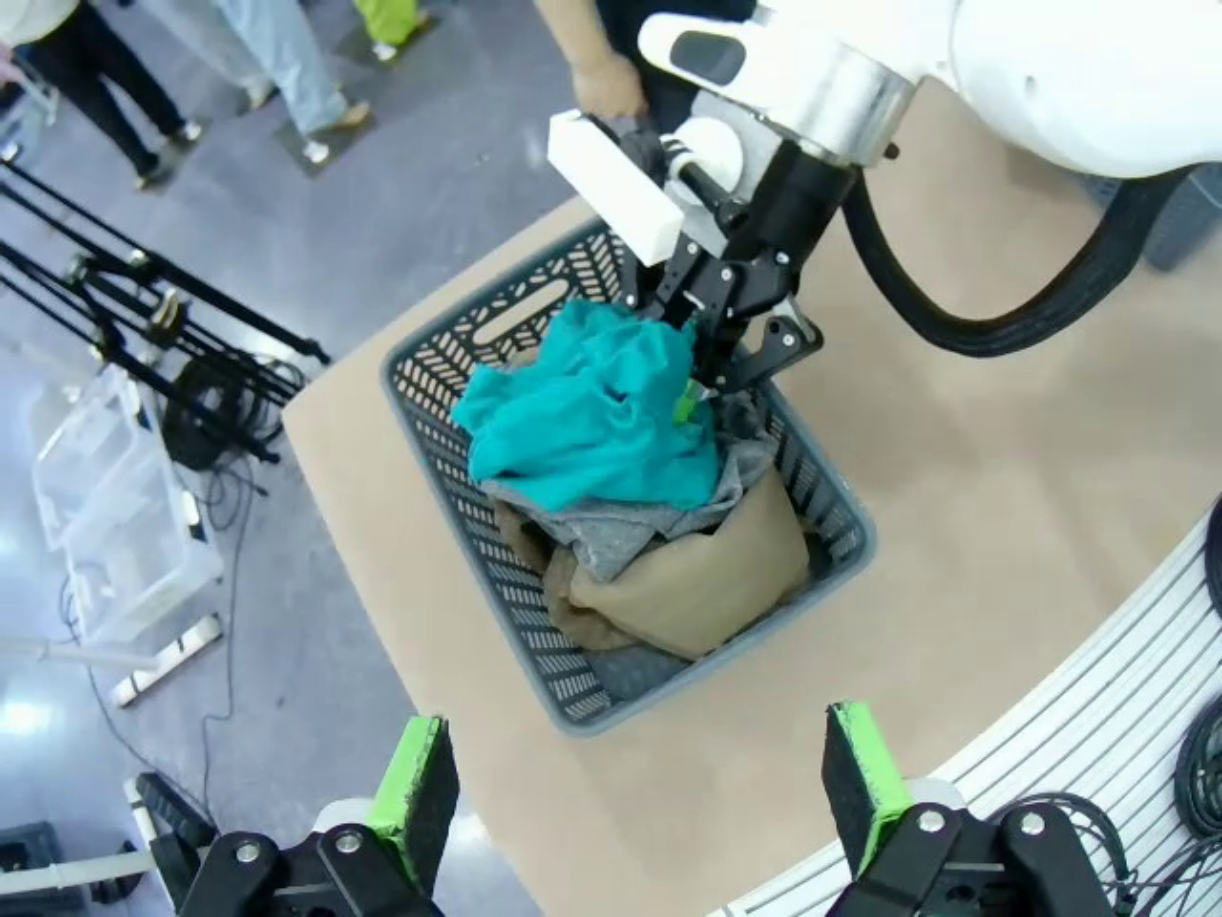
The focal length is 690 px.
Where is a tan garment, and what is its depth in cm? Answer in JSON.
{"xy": [690, 593], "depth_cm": 41.8}
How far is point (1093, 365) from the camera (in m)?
0.494
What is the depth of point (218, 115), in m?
2.153
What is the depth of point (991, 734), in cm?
45.2
